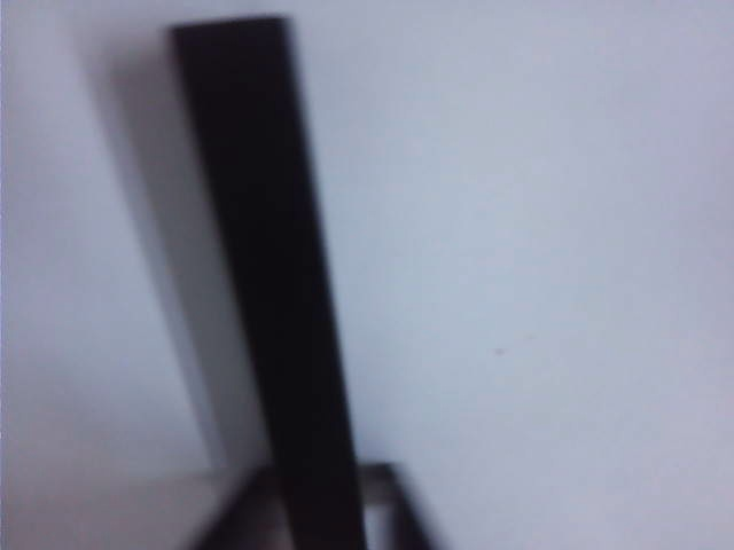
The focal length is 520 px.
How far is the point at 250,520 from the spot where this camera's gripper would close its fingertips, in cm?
1.7

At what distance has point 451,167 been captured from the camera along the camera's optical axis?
86mm

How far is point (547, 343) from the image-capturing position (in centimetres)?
10.0

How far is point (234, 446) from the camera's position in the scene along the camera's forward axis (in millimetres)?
104

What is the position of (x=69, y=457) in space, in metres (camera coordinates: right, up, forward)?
(-0.063, -0.037, 0.107)

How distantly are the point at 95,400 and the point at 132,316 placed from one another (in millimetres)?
22

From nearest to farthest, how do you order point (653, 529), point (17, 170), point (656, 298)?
1. point (17, 170)
2. point (656, 298)
3. point (653, 529)

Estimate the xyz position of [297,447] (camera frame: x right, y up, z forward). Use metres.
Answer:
(-0.014, -0.031, 0.095)

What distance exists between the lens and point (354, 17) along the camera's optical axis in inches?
2.96

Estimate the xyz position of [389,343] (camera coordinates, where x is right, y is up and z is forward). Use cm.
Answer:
(0.2, -1.3, 9.8)

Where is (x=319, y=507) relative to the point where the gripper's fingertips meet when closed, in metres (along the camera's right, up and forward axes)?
(-0.002, -0.007, 0.006)

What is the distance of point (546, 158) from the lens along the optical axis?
86mm

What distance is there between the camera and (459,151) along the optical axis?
0.085 m

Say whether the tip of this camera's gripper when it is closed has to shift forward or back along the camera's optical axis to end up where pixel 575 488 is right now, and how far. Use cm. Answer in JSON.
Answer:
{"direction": "forward", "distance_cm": 2.2}

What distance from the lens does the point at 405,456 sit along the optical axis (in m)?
0.111

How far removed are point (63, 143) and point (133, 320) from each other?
0.031 meters

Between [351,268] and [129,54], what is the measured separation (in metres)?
0.047

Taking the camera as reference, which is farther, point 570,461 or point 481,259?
point 570,461

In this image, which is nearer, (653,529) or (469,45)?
(469,45)

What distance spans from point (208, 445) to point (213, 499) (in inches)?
0.70

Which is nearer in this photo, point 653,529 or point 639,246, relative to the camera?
point 639,246

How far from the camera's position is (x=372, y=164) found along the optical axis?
85mm

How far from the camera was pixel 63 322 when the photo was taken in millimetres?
91

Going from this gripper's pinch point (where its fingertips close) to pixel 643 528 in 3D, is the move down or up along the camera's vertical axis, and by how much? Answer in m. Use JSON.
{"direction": "down", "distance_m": 0.023}

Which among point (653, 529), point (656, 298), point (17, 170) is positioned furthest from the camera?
point (653, 529)

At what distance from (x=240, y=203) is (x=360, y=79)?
0.086 feet
